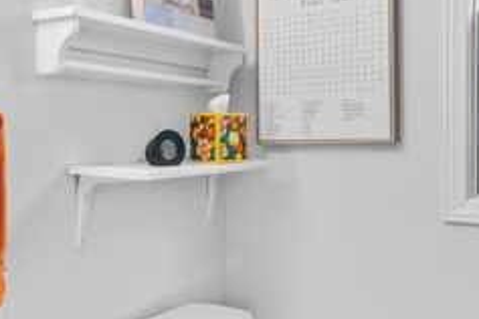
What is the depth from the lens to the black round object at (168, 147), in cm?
149.4
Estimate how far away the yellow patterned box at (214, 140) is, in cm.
160.8
